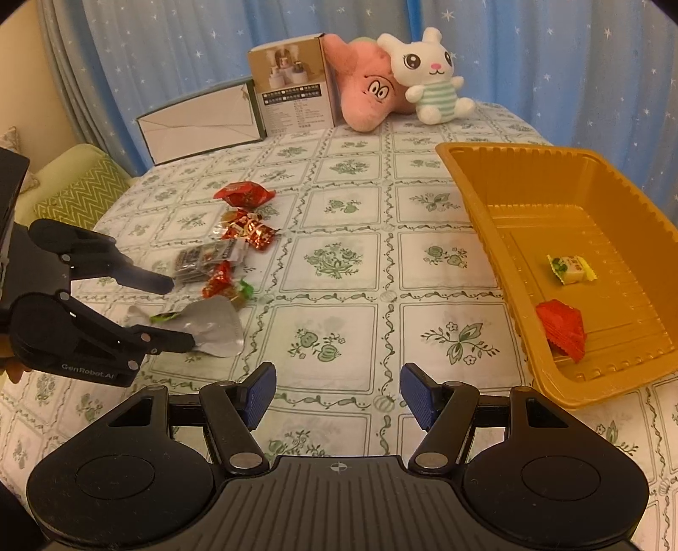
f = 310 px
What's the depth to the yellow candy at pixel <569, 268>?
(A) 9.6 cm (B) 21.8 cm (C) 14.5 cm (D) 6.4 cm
B
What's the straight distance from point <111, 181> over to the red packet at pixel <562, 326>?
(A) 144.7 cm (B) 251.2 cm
A
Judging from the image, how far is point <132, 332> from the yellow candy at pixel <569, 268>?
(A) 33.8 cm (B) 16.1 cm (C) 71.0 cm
A
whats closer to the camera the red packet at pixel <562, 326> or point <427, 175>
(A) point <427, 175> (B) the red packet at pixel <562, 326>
B
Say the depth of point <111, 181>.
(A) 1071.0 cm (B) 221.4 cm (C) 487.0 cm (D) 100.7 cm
D
